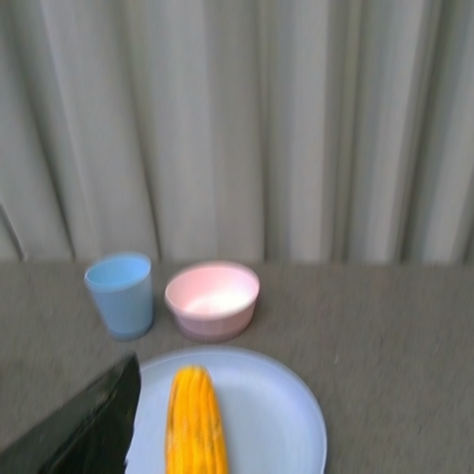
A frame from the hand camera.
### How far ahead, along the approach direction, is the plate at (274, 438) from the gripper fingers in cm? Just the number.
19.5

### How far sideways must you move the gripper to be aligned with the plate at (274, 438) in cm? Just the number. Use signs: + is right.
-0.9

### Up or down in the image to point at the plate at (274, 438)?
down

